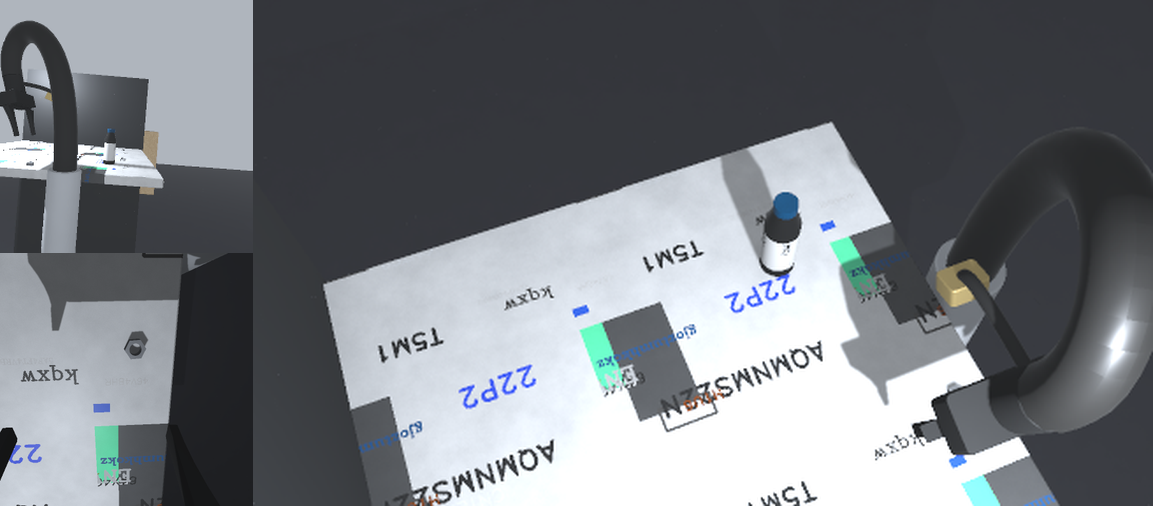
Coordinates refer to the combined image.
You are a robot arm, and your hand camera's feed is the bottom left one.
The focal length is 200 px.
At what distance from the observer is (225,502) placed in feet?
4.852

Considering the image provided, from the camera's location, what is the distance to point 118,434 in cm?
25.0

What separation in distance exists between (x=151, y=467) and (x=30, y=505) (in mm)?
178

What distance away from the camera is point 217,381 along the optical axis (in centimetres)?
115.6

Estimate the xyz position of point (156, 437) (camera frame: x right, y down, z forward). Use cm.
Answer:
(3.8, 7.4, 25.7)

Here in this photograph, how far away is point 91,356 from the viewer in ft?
0.704

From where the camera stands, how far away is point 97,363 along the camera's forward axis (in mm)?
218

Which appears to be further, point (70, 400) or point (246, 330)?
point (246, 330)

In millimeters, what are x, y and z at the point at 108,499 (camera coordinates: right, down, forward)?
(-26, 170, 284)

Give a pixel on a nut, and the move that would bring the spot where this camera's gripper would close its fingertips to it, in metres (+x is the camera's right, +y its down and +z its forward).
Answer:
(139, 352), offset (0.038, -0.065, 0.073)

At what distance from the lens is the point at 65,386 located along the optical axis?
0.223m

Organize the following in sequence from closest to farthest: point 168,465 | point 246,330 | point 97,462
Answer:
point 97,462 → point 246,330 → point 168,465

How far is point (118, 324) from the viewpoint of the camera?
0.207m

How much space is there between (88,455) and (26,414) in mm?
92

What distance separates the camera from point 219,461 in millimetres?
1348

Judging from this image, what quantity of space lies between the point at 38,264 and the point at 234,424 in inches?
53.70

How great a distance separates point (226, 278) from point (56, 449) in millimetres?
1085

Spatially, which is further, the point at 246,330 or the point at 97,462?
the point at 246,330
